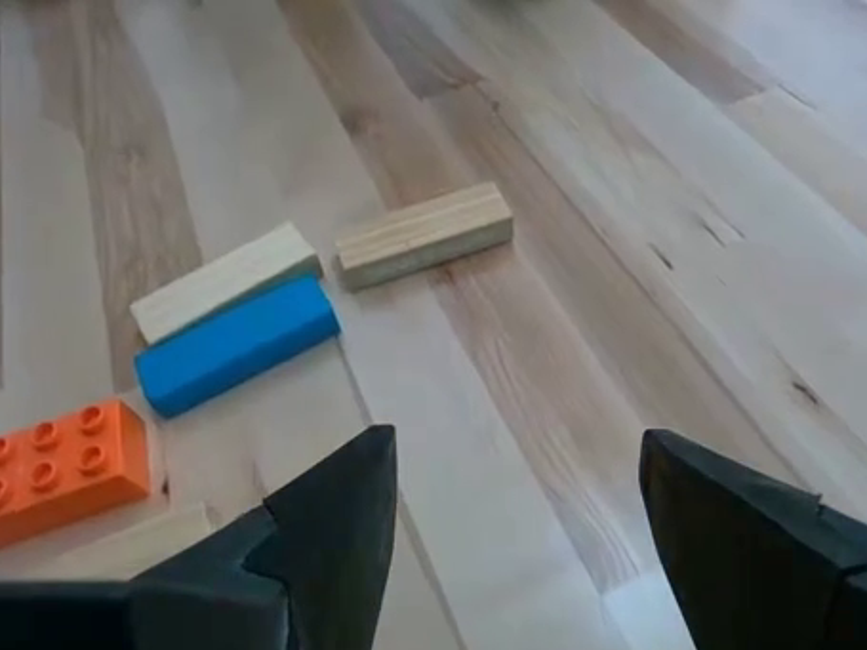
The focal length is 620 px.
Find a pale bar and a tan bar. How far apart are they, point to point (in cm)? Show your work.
Pale bar: pixel (225, 283), depth ≈ 25.3 cm
Tan bar: pixel (425, 233), depth ≈ 25.9 cm
Offset in the image plane ≈ 8.4 cm
Depth offset = 25.9 − 25.3 = 0.6 cm
Straight-line distance = √(offset in the image plane² + depth offset²) = √(8.4² + 0.6²) = 8.4 cm
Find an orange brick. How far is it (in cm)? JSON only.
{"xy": [39, 473], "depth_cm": 20.4}
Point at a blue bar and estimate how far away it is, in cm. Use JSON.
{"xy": [239, 347], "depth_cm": 23.4}
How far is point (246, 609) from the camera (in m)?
0.053
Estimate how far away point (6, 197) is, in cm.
31.9
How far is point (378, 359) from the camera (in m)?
0.244
